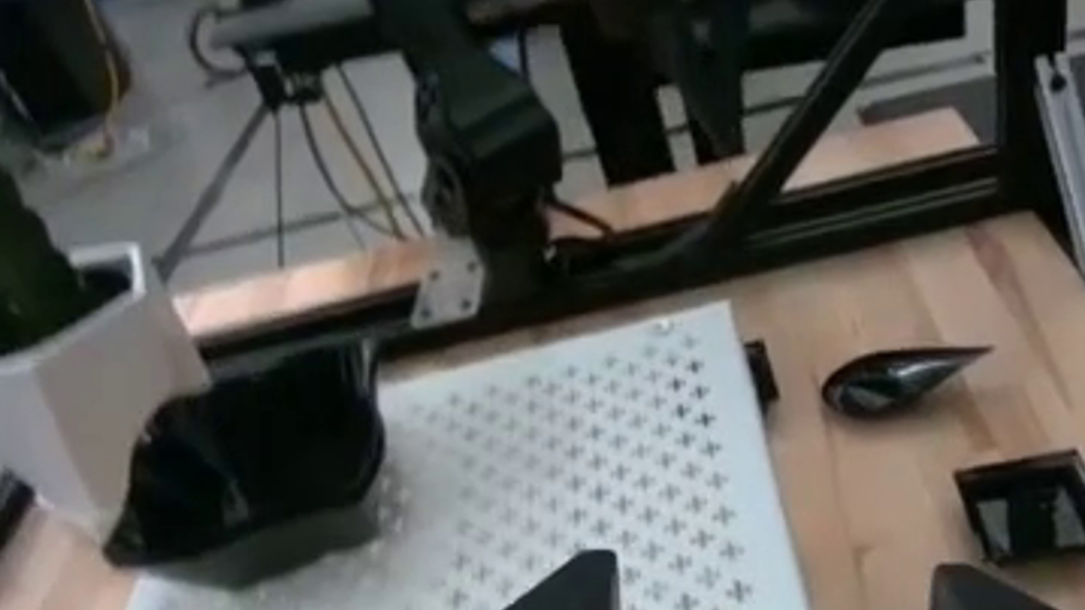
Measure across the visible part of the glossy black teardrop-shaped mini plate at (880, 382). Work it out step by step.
Actual size ≈ 8.2 cm
Opposite edges: (826, 398), (970, 362)
Size in the image = √((970 - 826)² + (398 - 362)²) = 148 px
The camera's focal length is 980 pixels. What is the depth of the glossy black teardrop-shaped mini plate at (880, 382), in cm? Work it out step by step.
Distance from the camera = focal length · actual size / size in the image = 980 · 8.2 / 148 = 54.3 cm
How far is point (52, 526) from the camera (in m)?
0.633
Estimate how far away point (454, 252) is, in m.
0.743
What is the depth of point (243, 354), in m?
0.751
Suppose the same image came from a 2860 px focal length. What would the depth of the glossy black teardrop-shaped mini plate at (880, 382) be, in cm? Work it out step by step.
Distance from the camera = focal length · actual size / size in the image = 2860 · 8.2 / 148 = 158.5 cm
